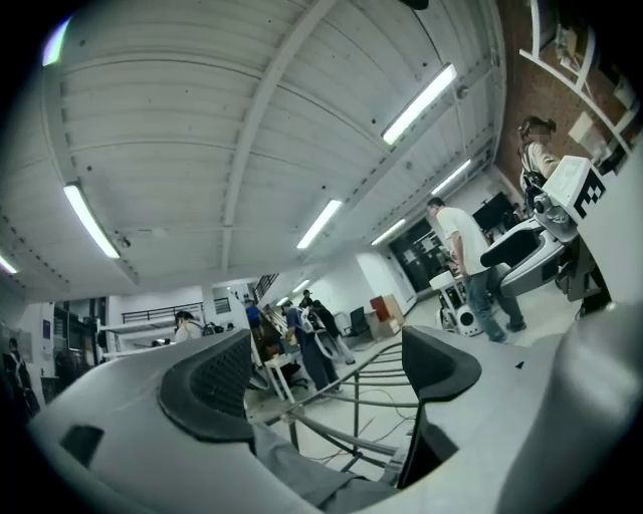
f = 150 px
pixel <316, 199> depth from viewpoint - 8.1ft
pixel <374, 259> depth from viewpoint - 16.0ft
pixel <382, 276> depth from viewpoint - 15.3ft
pixel <387, 131> depth from viewpoint - 4.2ft
pixel <421, 208> depth from viewpoint - 13.0ft
pixel <257, 131> depth from viewpoint - 3.9ft
pixel <421, 208> → pixel <387, 131> length - 11.3ft
distance camera to pixel <263, 165> - 5.1ft
